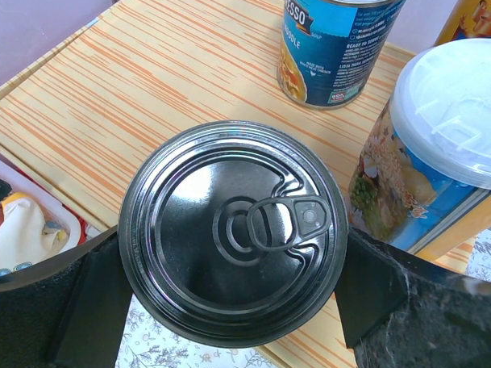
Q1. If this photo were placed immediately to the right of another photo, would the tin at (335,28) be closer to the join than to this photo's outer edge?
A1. No.

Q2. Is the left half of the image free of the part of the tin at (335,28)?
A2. Yes.

